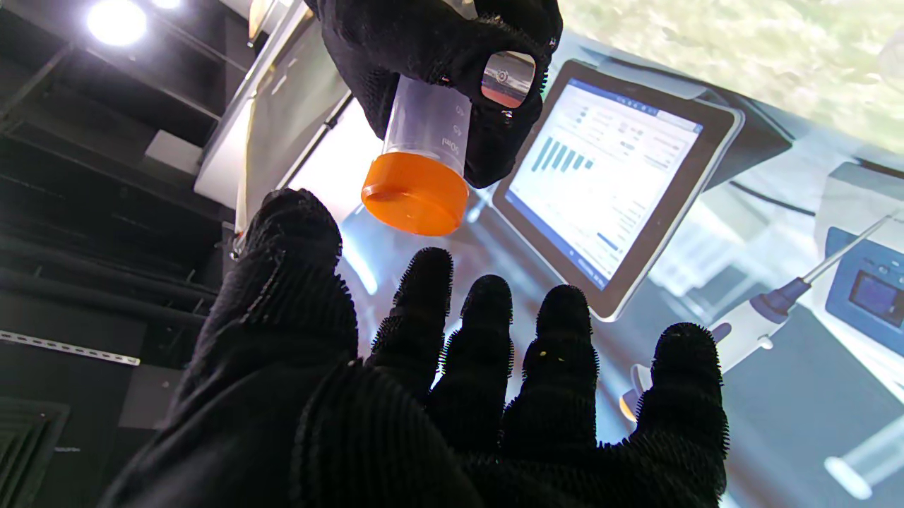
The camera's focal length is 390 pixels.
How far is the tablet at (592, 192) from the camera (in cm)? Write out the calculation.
Actual size: about 37.7 cm
Opposite edges: (548, 264), (655, 90)
Size in the image = sqrt((655 - 548)^2 + (264 - 90)^2) = 204 px
Depth = focal length * actual size / size in the image = 390 * 37.7 / 204 = 72.1 cm
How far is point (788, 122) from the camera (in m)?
0.552
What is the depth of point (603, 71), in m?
0.802
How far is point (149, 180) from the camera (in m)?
3.010
